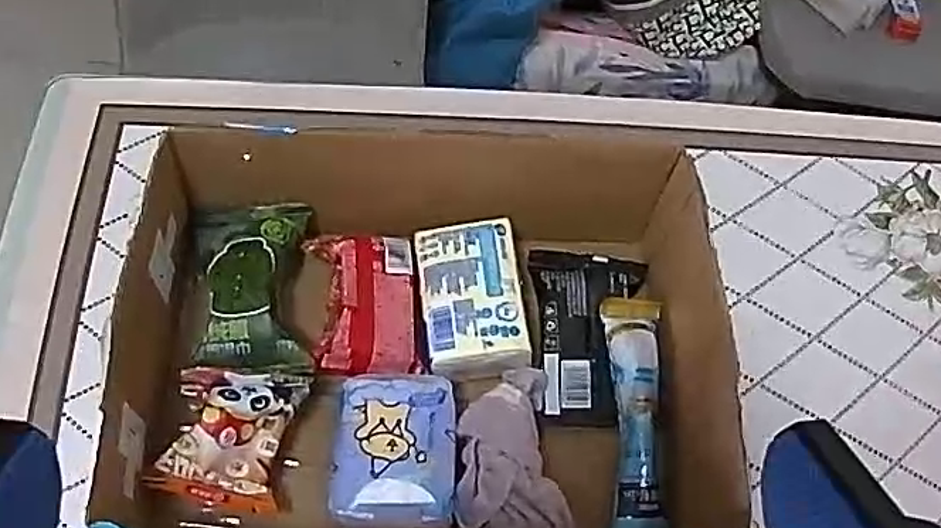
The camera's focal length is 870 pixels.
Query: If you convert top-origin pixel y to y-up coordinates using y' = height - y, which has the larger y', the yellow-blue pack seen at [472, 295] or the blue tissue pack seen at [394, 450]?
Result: The yellow-blue pack.
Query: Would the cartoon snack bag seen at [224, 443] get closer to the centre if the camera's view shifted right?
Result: No.
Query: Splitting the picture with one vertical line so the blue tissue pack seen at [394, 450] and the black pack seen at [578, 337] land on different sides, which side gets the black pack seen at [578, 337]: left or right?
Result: Right.
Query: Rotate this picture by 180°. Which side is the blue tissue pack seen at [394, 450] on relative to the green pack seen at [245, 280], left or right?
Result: Left.
